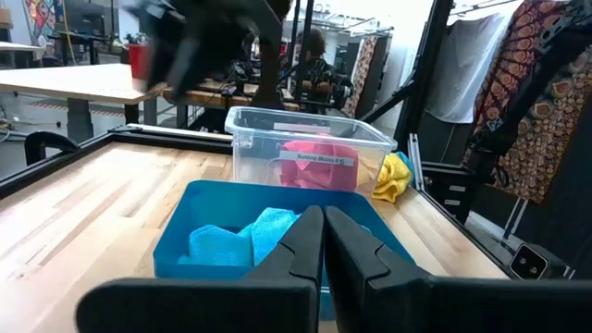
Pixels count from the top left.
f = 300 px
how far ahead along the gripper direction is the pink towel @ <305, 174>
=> 0.326 meters.
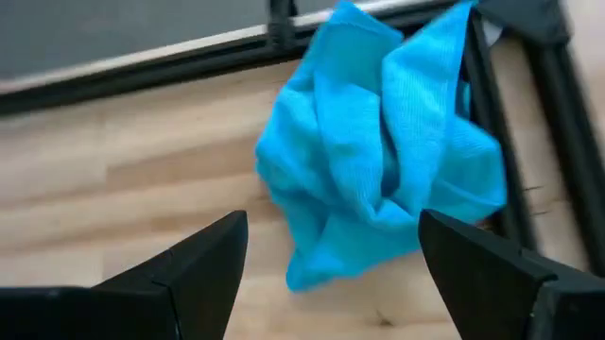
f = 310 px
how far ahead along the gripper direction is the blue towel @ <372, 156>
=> 0.109 meters.
